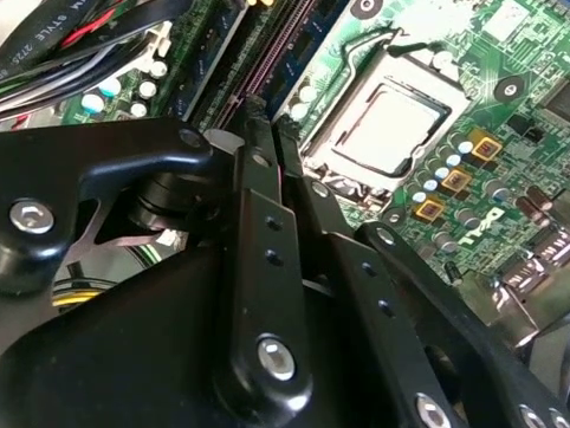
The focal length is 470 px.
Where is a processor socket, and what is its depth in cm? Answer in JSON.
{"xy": [401, 105], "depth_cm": 18.3}
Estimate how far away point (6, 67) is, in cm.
11.2
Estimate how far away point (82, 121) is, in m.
0.18
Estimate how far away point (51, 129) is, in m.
0.09
